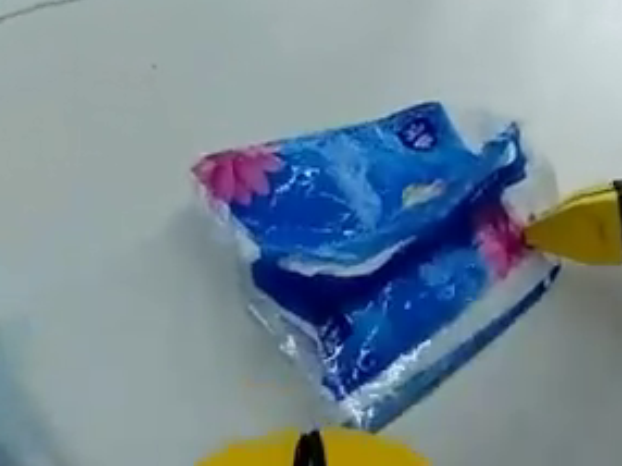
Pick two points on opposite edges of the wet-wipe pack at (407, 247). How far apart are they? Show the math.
Physical size ≈ 11.0 cm
Endpoints: (319, 132), (483, 346)
Apparent size = √((483 − 319)² + (346 − 132)²) = 270 px
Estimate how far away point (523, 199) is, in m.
0.207
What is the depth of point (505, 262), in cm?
18.4
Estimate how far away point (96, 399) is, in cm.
12.6
